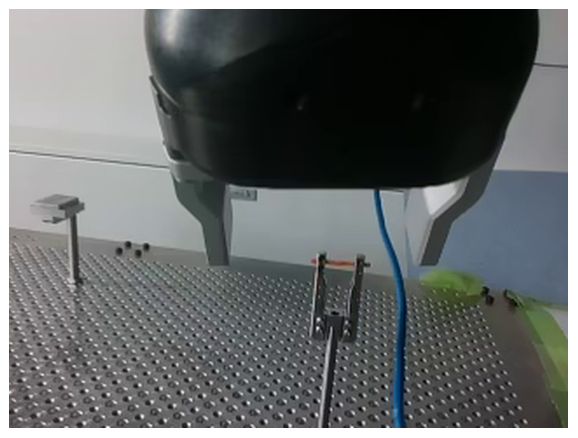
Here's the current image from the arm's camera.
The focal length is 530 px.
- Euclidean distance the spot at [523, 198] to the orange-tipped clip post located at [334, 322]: 83.5cm
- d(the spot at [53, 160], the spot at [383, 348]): 103.9cm
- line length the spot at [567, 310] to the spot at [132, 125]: 119.3cm
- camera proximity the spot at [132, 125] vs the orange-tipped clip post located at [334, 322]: the orange-tipped clip post located at [334, 322]
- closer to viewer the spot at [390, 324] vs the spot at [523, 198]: the spot at [390, 324]
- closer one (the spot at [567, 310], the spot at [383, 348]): the spot at [383, 348]
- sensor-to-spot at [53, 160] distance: 130.2cm
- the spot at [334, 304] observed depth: 65.9cm
